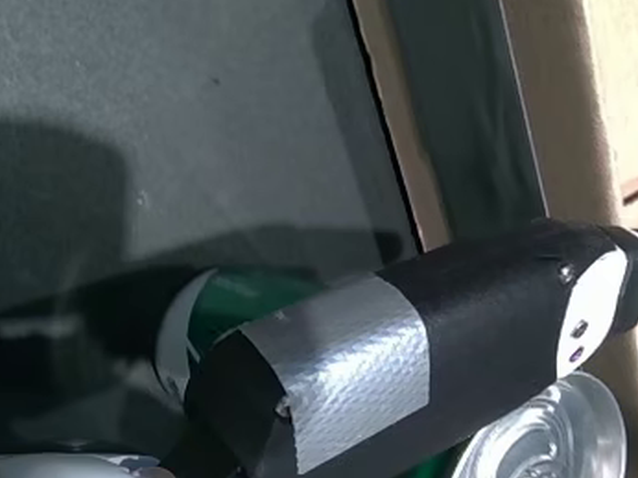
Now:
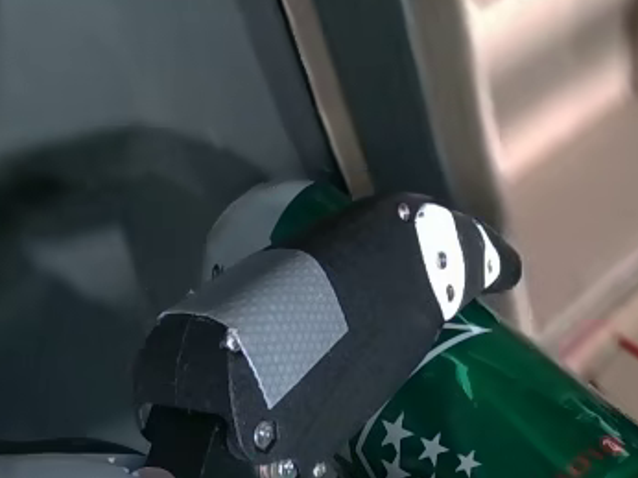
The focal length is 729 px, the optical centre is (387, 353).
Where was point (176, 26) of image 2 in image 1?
[308, 248]
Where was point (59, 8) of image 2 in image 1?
[201, 234]
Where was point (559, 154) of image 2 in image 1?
out of view
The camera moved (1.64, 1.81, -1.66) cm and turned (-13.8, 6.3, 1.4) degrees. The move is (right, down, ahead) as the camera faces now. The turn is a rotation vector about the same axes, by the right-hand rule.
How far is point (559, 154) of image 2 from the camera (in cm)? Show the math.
In image 1: out of view, so can't triangulate
Depth by eye ≈ 37.4 cm
